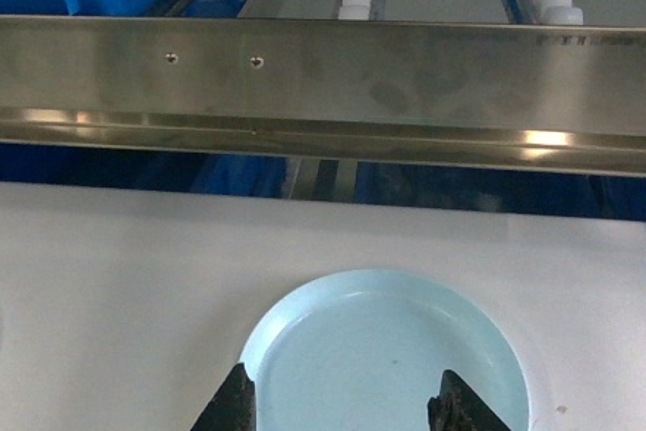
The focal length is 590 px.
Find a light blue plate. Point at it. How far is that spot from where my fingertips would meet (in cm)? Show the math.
Where the fingertips would meet: pixel (339, 384), depth ≈ 10.1 cm
Light blue plate: pixel (347, 358), depth ≈ 40.3 cm
Forward = object depth − fingertip depth = 40.3 − 10.1 = 30.2 cm
Right of the fingertips ≈ 3.3 cm
Down from the fingertips ≈ 5.1 cm
Distance = √(forward² + right² + down²) = √(30.2² + 3.3² + 5.1²) = 30.8 cm
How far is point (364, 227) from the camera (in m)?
0.492
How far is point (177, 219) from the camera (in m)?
0.512
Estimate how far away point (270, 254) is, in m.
0.477
